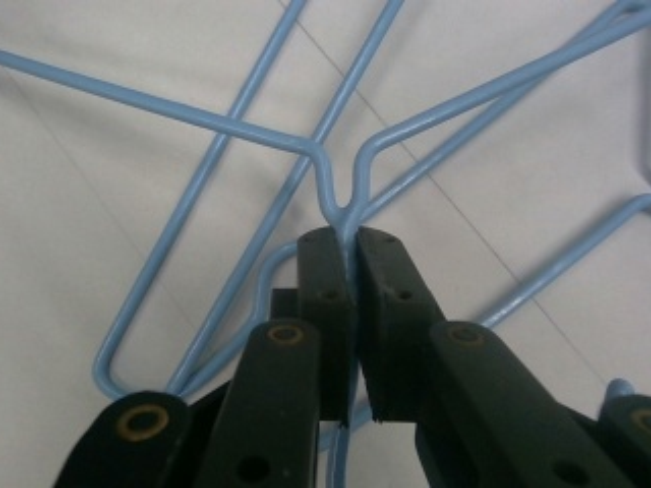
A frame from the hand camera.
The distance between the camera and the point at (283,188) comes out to 6 in.
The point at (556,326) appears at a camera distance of 6 in.
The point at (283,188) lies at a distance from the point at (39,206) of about 3 in.
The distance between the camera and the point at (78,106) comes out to 6 in.
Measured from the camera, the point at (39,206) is 6 in away.
